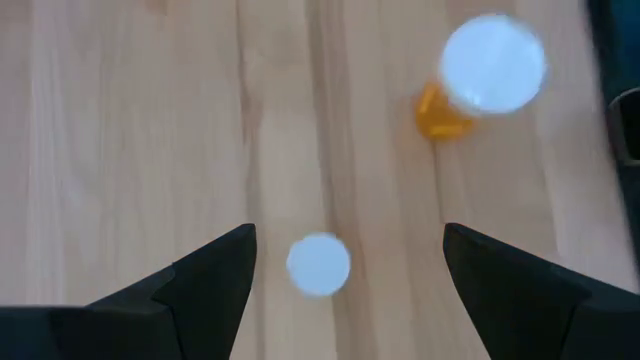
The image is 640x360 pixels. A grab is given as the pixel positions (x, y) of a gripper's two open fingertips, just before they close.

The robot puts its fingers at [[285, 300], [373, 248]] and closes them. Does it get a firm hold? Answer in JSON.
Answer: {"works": true}

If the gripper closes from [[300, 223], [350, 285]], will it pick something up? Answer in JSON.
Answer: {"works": true}

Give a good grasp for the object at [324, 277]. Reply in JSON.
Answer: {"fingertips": [[274, 246], [365, 269]]}

